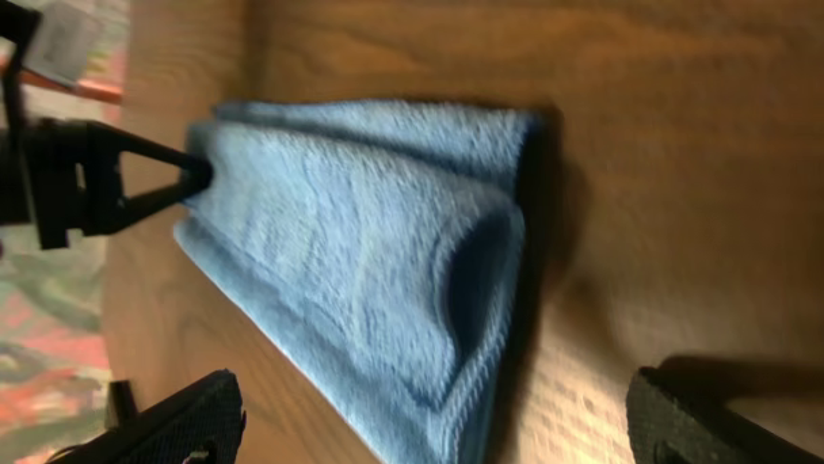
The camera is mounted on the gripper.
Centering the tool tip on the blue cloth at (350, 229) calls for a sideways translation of 2.9 cm to the left.
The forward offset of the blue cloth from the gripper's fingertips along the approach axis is 7.4 cm.
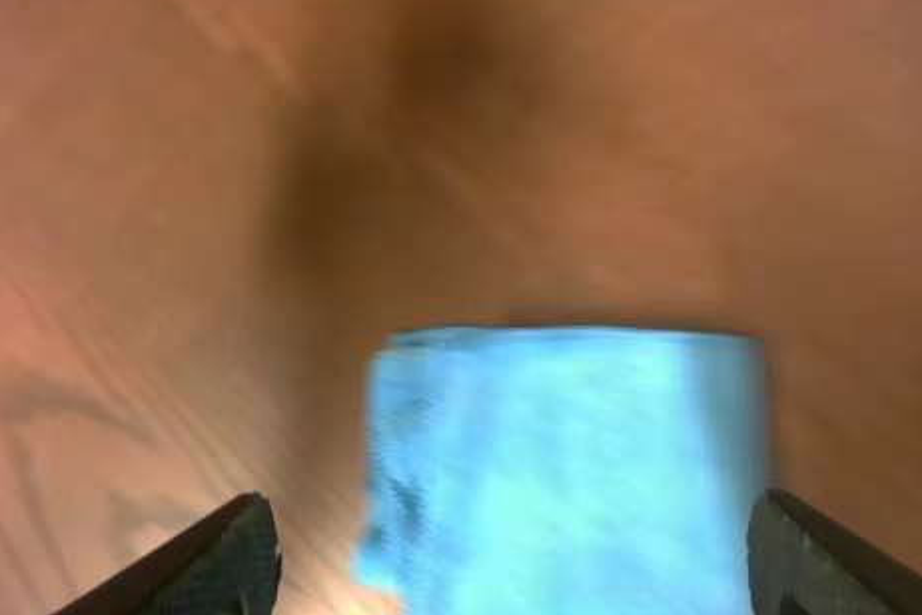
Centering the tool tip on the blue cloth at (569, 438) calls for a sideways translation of 2.5 cm to the right.
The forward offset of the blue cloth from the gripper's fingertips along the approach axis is 13.8 cm.
